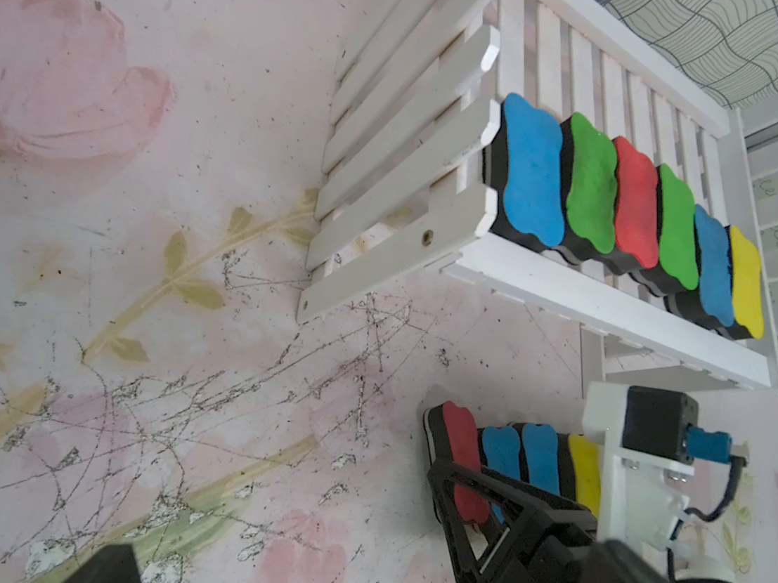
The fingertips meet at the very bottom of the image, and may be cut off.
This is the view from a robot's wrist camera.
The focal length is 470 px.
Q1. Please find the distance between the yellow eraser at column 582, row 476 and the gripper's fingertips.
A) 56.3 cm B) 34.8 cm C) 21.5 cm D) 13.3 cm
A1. B

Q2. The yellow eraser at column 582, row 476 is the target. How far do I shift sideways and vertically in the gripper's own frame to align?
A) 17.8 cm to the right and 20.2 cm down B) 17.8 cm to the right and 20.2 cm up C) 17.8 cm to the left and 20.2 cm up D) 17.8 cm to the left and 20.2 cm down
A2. A

